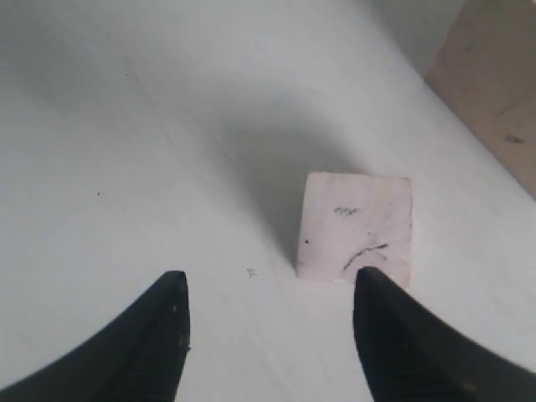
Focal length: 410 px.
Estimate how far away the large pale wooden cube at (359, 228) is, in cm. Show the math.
True span ≈ 3.9 cm
Edge pixels: (302, 224), (410, 233)
Span in pixels = √((410 − 302)² + (233 − 224)²) = 108 px
Depth = focal length × true span / span in pixels = 410 × 3.9 / 108 = 14.8 cm
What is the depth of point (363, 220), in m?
0.15
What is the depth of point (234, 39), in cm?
22.6
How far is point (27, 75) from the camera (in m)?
0.24
